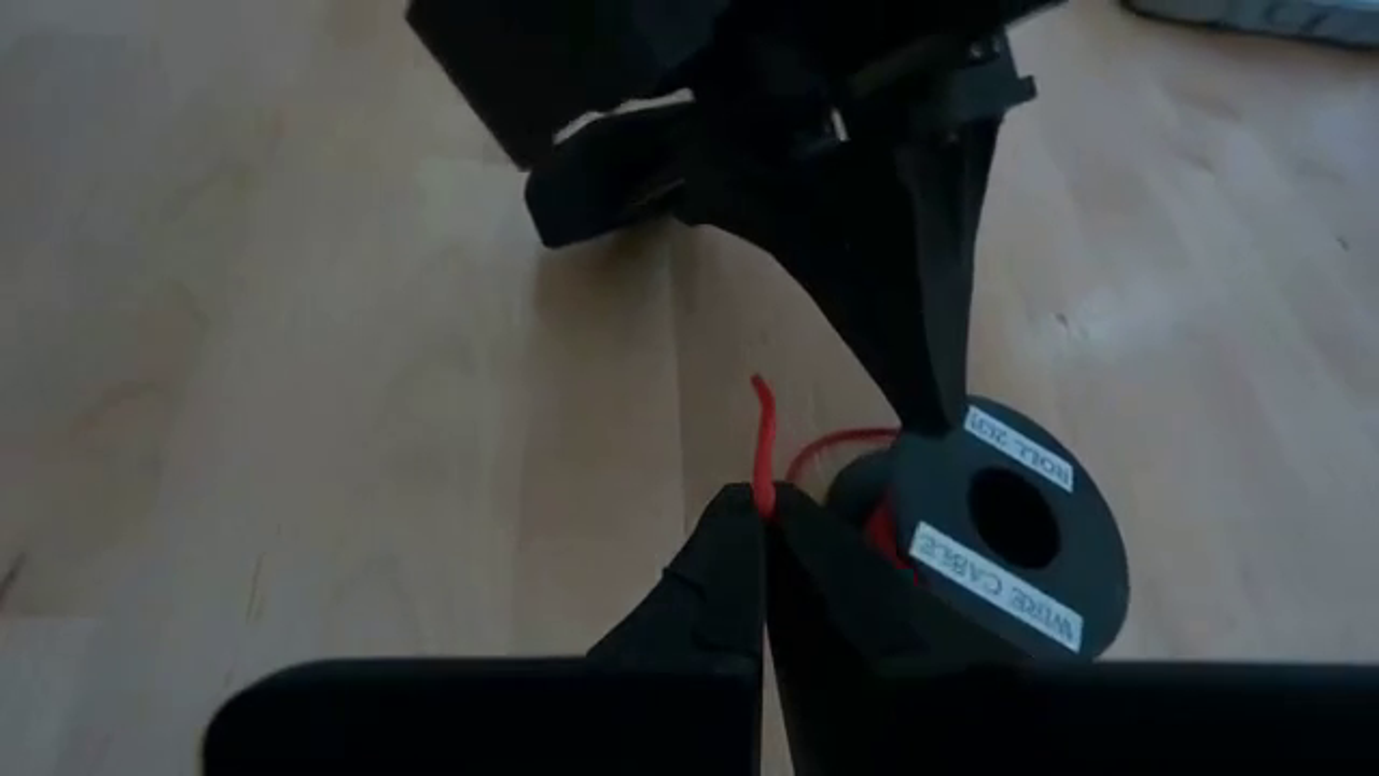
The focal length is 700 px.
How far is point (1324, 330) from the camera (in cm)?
28.3
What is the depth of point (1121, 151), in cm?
32.0
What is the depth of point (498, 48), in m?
0.121
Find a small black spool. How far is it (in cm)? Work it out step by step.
Position in the image: (1007, 535)
Edges: (901, 438), (1119, 627)
Size in pixels = sqrt((1119 - 901)^2 + (627 - 438)^2) = 289 px
Actual size: about 6.8 cm
Distance = focal length * actual size / size in pixels = 700 * 6.8 / 289 = 16.5 cm
